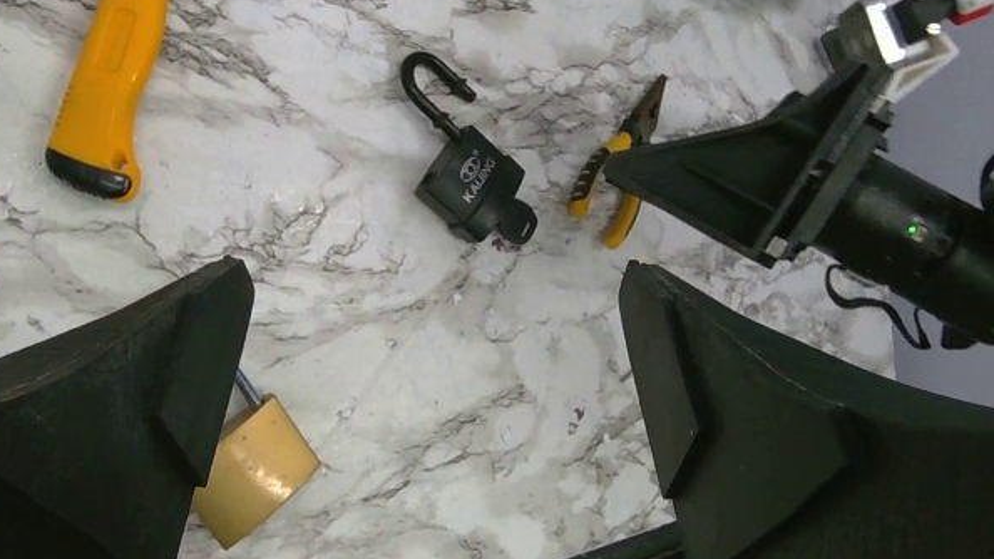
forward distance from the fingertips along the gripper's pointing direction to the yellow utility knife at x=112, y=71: 0.144 m
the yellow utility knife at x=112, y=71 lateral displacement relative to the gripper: 0.147 m left
